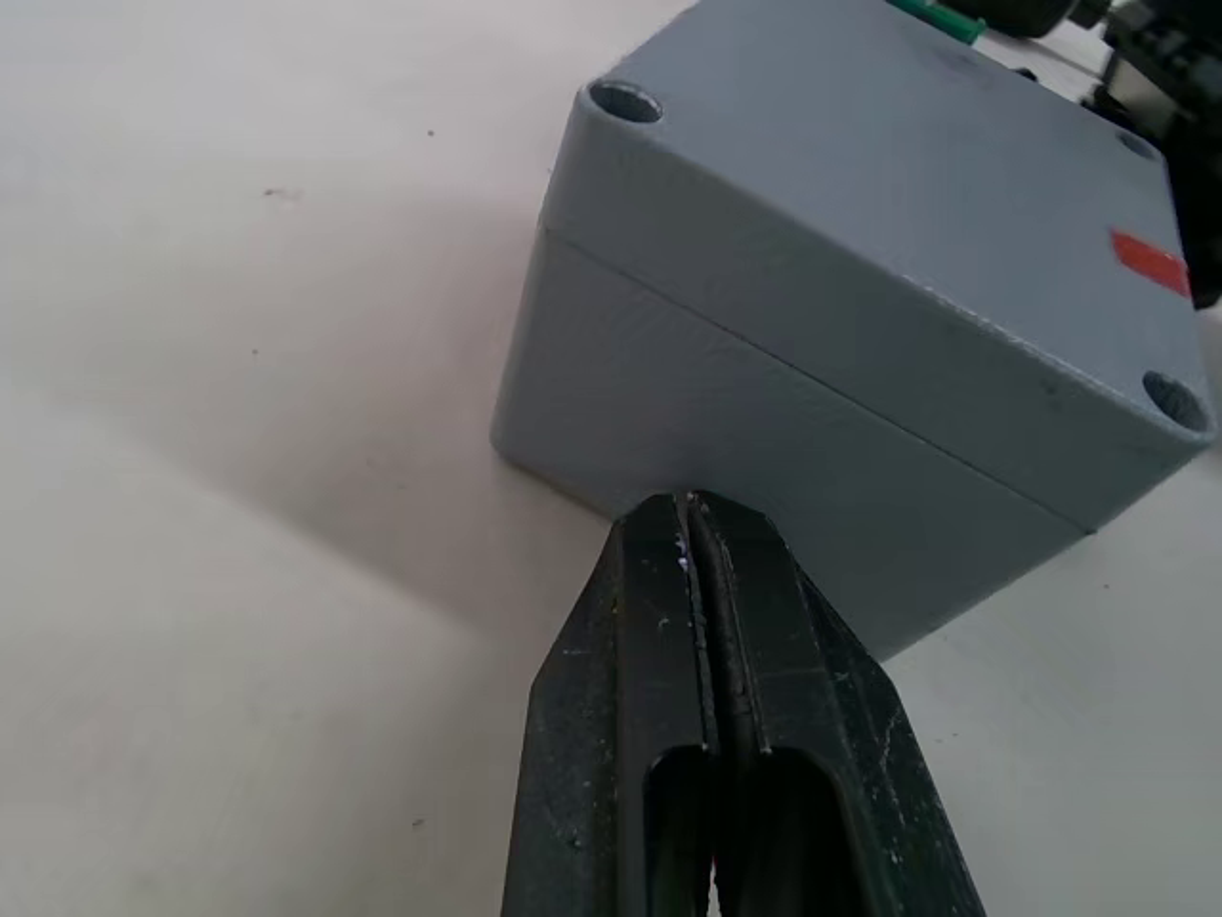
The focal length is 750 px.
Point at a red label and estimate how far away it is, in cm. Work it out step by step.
Position in the image: (1138, 256)
Edges: (1112, 242), (1189, 280)
Apparent size = sqrt((1189 - 1112)^2 + (280 - 242)^2) = 86 px
Real size: about 1.1 cm
Distance = focal length * real size / apparent size = 750 * 1.1 / 86 = 9.6 cm
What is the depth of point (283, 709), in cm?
8.2
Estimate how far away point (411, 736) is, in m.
0.084
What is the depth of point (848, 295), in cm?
7.2
